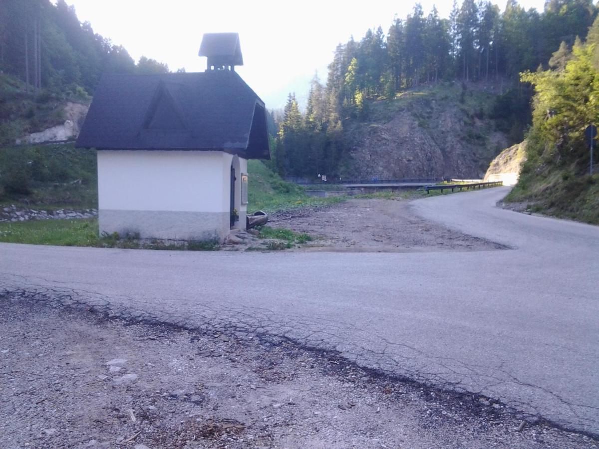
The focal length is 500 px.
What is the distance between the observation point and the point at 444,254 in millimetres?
14750

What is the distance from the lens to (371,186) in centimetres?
7900

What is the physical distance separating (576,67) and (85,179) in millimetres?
44077

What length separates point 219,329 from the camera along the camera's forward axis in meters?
7.01

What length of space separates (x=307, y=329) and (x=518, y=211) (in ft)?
87.4

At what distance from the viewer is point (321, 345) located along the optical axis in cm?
628

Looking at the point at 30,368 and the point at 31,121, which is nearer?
the point at 30,368

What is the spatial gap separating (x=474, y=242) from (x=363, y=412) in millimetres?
13863

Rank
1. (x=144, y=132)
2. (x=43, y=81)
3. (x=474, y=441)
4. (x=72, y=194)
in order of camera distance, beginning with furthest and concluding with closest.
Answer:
(x=43, y=81) > (x=72, y=194) > (x=144, y=132) > (x=474, y=441)

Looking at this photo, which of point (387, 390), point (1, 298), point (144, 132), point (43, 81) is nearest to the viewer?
point (387, 390)

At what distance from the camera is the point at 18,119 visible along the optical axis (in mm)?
55469

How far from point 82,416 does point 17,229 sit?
24.4m

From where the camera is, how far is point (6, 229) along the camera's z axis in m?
26.6

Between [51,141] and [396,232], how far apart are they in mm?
48179

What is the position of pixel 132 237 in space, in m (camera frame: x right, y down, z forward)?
(-5.85, 0.46, 17.28)

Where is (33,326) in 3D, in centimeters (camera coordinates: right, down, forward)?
(-393, 150, 732)

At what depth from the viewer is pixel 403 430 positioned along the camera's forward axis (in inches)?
168

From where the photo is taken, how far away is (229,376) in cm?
546

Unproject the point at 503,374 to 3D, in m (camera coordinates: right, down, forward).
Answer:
(2.20, 1.62, 5.34)

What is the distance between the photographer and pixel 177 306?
808cm

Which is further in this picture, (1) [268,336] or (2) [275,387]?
(1) [268,336]

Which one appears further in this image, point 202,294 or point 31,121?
point 31,121

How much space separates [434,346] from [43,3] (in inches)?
3042
